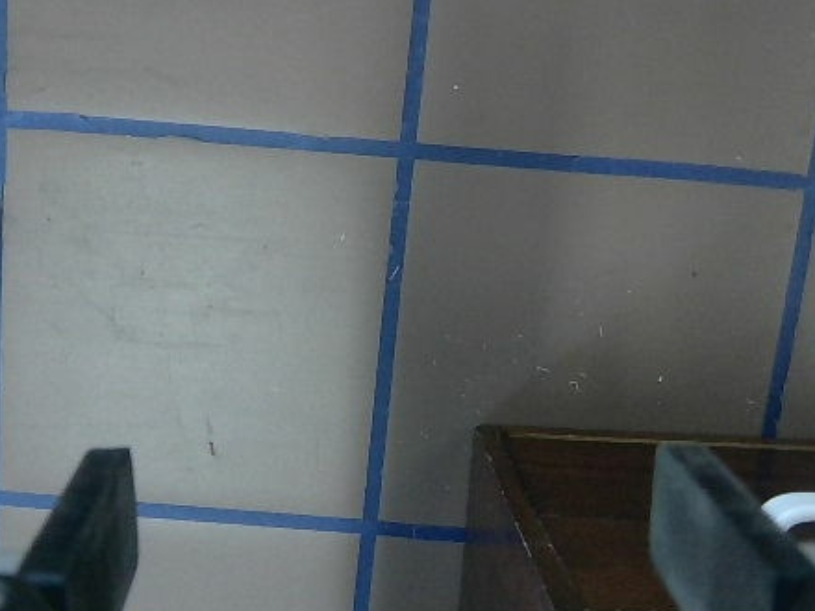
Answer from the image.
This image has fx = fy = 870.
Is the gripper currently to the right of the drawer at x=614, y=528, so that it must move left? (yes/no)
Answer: no
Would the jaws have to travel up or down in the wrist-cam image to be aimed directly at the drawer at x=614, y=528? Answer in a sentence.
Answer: To aim directly at the drawer at x=614, y=528, the end effector must shift, in its own camera frame, down.
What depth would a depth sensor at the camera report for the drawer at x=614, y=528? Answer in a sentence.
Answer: From the look of it, the drawer at x=614, y=528 is 15.9in from the camera.
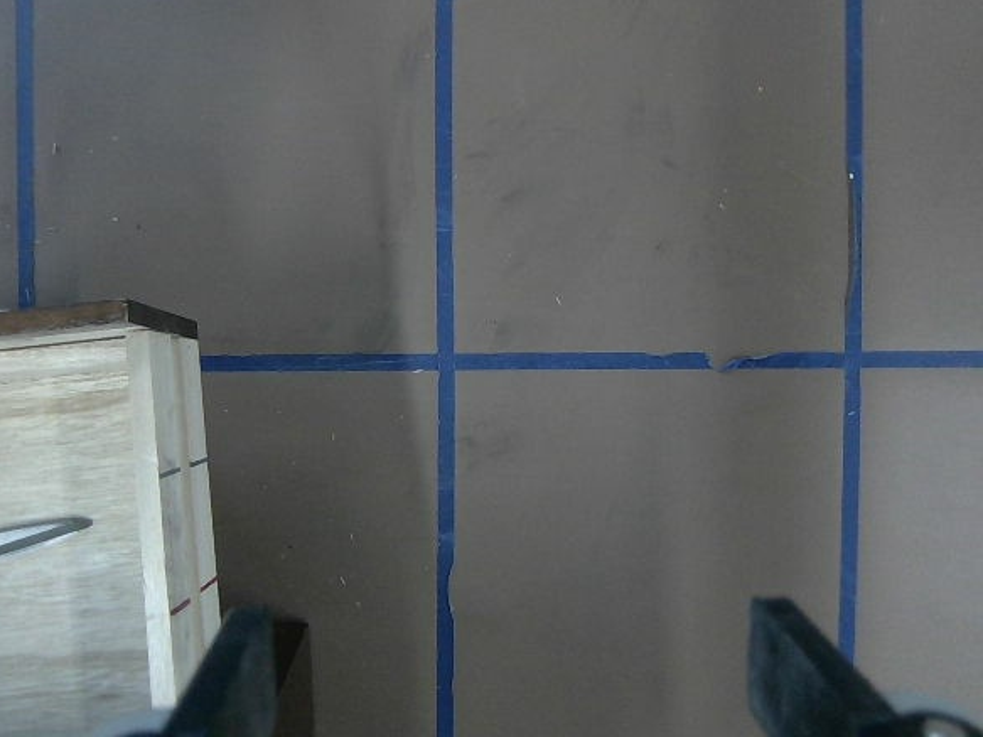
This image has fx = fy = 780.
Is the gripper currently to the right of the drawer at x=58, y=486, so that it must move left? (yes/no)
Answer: yes
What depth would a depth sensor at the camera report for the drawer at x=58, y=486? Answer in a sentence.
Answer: From the look of it, the drawer at x=58, y=486 is 13.5in from the camera.
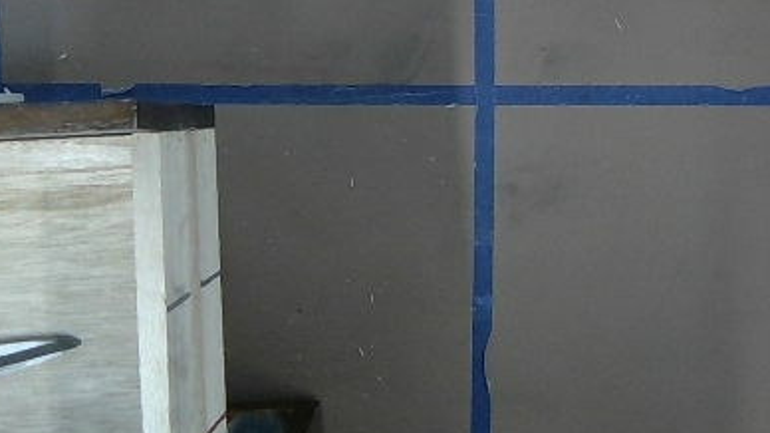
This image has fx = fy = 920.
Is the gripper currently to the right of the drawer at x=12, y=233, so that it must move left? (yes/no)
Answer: yes
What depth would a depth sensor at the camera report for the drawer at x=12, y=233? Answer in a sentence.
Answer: From the look of it, the drawer at x=12, y=233 is 13.4in from the camera.
